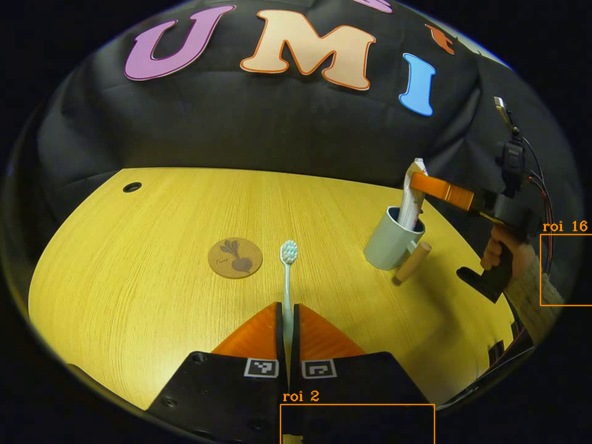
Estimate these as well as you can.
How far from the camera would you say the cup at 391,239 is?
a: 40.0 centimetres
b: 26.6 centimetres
b
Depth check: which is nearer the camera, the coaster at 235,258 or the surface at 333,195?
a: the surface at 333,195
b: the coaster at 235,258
b
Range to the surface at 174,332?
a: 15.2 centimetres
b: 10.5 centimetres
a
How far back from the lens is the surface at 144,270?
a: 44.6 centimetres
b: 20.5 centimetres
b
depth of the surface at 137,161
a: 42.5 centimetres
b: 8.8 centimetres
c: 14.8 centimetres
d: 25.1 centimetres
a
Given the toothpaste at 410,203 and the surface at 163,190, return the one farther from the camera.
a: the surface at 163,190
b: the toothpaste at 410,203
a
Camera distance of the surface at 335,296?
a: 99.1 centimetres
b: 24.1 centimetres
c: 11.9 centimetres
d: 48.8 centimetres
b
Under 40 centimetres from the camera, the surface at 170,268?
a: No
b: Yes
b
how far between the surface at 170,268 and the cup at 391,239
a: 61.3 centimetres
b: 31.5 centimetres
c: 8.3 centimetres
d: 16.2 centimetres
b
